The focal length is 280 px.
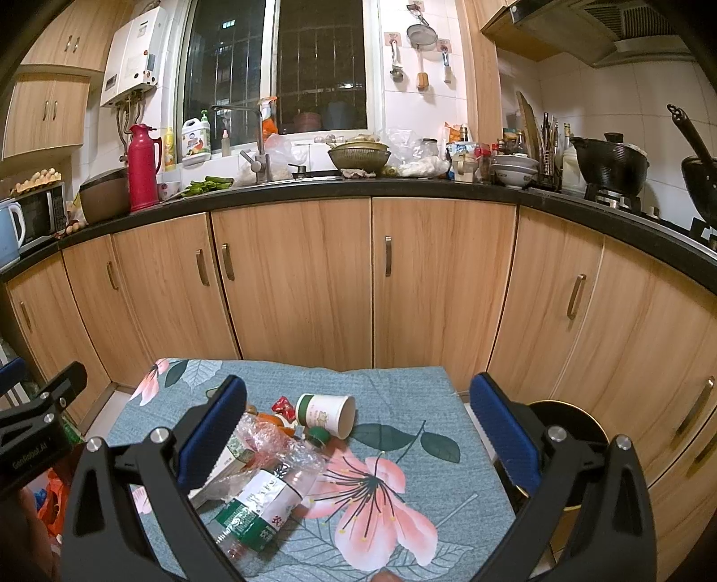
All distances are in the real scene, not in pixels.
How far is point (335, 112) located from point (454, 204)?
2.857 ft

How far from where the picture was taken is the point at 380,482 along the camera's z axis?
0.973 feet

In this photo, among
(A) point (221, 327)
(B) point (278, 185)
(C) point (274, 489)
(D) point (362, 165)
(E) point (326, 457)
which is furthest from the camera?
(D) point (362, 165)

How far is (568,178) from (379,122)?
0.869m

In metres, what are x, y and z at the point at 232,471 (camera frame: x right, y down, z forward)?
(-0.153, 0.210, 0.260)

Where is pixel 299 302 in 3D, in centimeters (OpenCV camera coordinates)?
(-16.6, 1.3, 75.5)

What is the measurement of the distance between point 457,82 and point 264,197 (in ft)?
3.520

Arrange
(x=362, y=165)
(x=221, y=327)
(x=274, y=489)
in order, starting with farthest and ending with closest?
(x=362, y=165)
(x=221, y=327)
(x=274, y=489)

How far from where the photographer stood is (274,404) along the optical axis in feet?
1.336

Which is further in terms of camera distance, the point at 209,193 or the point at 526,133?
the point at 526,133

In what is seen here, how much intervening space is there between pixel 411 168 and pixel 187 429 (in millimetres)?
999

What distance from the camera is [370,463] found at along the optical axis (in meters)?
0.325

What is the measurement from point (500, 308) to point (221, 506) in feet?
2.848

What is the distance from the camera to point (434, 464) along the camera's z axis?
31.8 cm

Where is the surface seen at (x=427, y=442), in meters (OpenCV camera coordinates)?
(0.099, 0.209, 0.353)

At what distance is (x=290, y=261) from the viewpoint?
705 millimetres

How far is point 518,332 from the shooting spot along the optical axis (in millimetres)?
711

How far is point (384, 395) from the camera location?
0.434 metres

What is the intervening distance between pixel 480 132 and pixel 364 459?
4.019 ft

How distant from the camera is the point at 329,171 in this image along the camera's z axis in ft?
3.372

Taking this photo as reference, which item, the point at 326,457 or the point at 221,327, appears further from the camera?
the point at 221,327

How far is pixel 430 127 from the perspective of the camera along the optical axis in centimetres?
103.5

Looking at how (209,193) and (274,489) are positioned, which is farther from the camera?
(209,193)
